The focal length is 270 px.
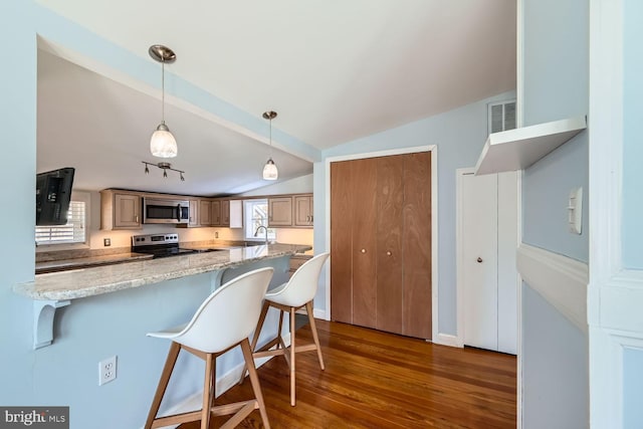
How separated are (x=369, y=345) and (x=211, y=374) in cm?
196

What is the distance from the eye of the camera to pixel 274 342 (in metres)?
2.35

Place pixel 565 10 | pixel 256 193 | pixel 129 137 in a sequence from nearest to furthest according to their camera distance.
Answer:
1. pixel 565 10
2. pixel 129 137
3. pixel 256 193

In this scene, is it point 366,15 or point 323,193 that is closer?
point 366,15

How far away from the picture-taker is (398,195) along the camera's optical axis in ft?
10.3

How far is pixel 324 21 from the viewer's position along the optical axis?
1460mm

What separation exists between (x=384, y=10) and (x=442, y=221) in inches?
84.2

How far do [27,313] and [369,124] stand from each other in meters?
2.90

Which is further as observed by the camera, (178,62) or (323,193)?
(323,193)

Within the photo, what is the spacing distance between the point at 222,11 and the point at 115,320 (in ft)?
5.39

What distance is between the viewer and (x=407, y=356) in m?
2.62

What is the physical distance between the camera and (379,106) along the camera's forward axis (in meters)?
2.56

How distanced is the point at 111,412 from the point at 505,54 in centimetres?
334

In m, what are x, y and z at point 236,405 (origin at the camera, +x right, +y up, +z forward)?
(-0.48, -1.07, 1.50)

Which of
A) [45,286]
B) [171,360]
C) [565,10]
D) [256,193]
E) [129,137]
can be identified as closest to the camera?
[565,10]

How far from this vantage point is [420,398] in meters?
1.99

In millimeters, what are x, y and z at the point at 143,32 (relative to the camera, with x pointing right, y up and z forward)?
(-916, 934, 1375)

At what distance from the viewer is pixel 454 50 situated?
1.85 m

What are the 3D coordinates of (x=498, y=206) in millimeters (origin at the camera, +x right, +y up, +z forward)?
(1799, 82, 2715)

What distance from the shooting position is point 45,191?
133 cm

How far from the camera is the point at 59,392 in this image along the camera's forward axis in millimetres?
1167

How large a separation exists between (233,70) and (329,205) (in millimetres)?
2096

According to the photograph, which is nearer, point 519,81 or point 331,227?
point 519,81
